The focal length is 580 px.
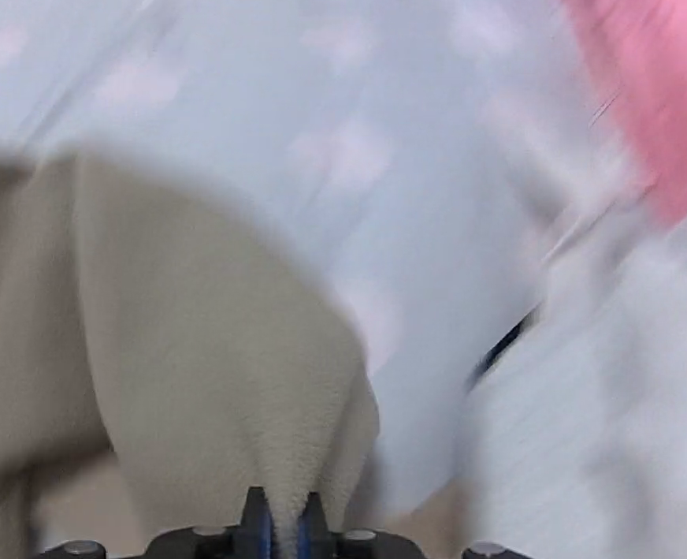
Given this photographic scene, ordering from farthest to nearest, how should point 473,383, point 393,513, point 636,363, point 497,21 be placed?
point 497,21 > point 473,383 > point 393,513 > point 636,363

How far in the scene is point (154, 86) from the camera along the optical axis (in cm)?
46.7

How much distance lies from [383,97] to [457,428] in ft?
0.969

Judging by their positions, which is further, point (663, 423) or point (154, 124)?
point (154, 124)

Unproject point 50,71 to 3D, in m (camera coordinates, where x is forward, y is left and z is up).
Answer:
(0.465, 0.258, 0.198)

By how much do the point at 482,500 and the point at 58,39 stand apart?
1.763ft

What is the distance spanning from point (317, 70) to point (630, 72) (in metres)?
0.327

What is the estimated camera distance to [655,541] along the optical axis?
17.3 cm

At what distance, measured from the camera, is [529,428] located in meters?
0.244

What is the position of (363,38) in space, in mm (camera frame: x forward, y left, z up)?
(549, -23, 239)

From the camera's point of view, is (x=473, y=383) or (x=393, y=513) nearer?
(x=393, y=513)

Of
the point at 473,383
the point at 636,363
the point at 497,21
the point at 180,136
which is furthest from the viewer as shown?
the point at 497,21

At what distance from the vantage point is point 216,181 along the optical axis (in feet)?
1.367

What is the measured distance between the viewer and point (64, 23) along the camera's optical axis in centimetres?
51.0

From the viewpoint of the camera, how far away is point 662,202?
0.490 m

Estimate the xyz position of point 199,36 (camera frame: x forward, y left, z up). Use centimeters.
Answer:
(51.4, 13.0, 23.4)

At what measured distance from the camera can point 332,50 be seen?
530 millimetres

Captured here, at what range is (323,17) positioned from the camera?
56.0 centimetres

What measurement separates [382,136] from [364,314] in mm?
170

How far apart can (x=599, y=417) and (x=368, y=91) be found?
0.361 metres

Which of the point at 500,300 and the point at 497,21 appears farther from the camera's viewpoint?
the point at 497,21

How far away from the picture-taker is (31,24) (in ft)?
1.653

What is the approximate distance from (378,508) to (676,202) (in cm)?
40.0
